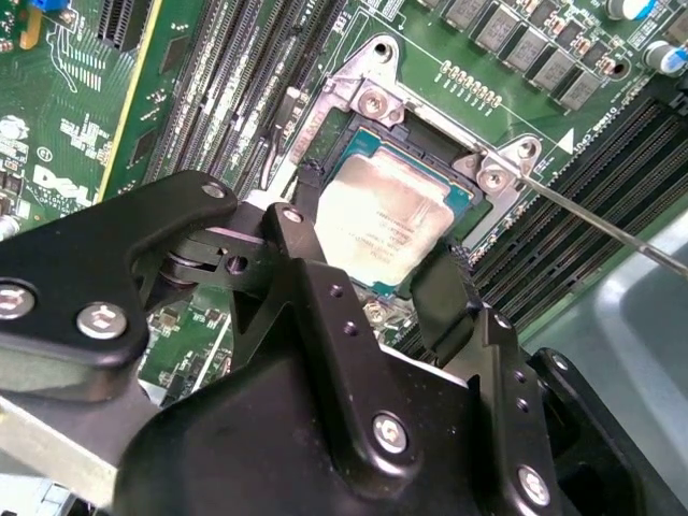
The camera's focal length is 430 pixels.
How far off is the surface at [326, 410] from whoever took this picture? 6.6 cm.
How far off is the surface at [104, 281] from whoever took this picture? 6.6 cm.
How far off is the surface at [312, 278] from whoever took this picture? 8.5 cm.
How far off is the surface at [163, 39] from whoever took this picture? 10.1 cm.
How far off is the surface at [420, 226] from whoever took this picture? 14.7 cm.
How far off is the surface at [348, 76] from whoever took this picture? 12.7 cm.
